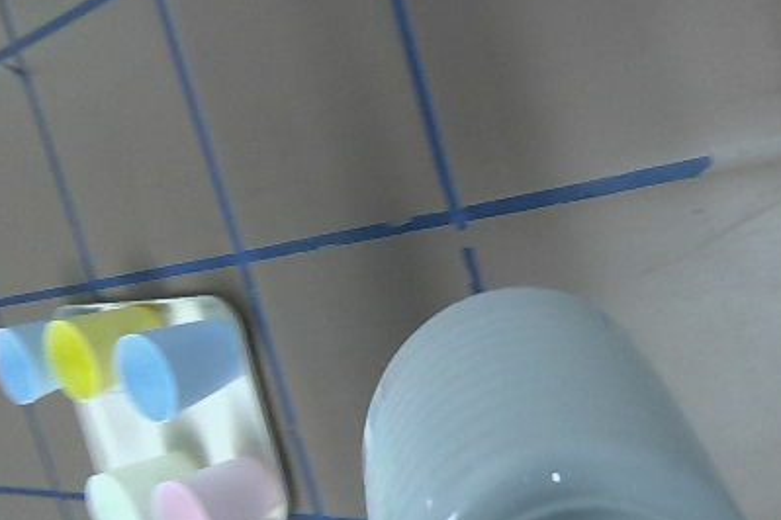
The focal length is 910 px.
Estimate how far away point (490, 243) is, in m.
0.598
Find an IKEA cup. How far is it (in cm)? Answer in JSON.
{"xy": [171, 368], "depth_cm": 71.3}
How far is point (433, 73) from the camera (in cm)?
58.6
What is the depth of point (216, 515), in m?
0.746
